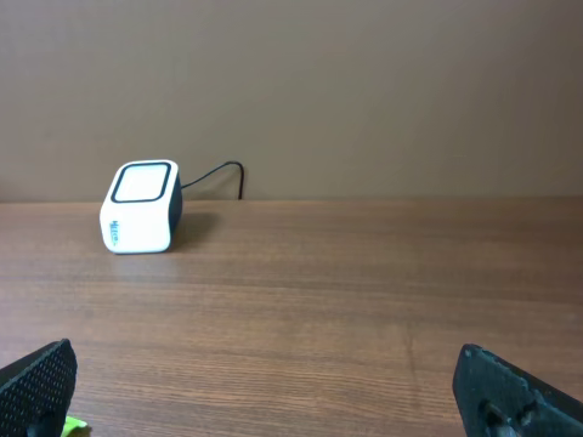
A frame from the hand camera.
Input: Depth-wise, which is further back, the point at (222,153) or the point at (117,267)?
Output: the point at (222,153)
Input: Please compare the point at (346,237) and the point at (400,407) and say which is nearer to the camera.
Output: the point at (400,407)
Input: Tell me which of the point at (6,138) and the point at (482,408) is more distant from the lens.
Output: the point at (6,138)
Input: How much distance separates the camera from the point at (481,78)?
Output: 21.0 inches
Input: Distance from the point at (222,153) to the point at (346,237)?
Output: 9.3 inches
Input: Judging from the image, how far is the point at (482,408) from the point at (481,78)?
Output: 21.4 inches
